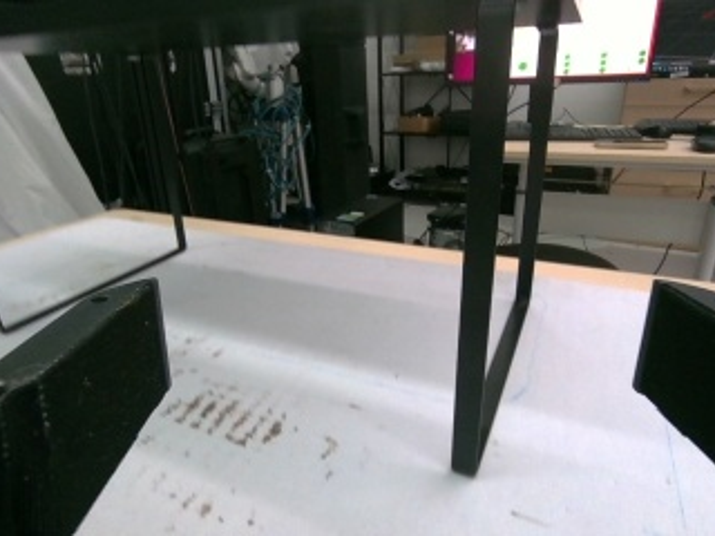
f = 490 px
Question: Is pixel [237, 282] nearer the camera than pixel [644, 43], or is it the reverse?
A: pixel [237, 282]
B: pixel [644, 43]
Answer: A

Question: What's the depth of pixel [570, 157] in this frame?
A: 0.60 meters
B: 1.20 meters
C: 4.82 meters
D: 2.40 meters
Answer: B

Question: Depth of pixel [235, 139] from the viewer?
A: 3.78 meters
B: 2.11 meters
C: 6.76 meters
Answer: B

Question: Are the camera and pixel [271, 152] separated by more than 3 meters?
A: No
B: Yes
Answer: A

Question: For this photo, is pixel [175, 423] or pixel [61, 137] closer to the camera?
A: pixel [61, 137]
B: pixel [175, 423]
Answer: B

Question: Give me the direct distance from pixel [237, 282] to pixel [61, 137].
A: 1.73 meters
B: 0.79 meters
Answer: A

